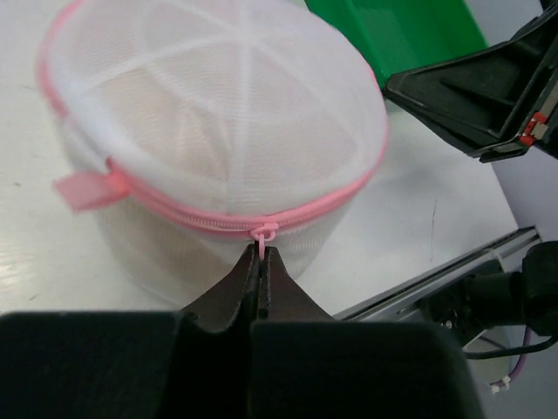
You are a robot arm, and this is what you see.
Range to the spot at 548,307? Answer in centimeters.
33.8cm
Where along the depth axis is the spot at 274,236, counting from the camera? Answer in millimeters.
124mm
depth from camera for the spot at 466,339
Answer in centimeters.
40.8cm
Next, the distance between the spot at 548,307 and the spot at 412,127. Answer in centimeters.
29.4cm
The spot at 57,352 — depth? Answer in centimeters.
3.1cm
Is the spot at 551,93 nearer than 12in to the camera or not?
yes
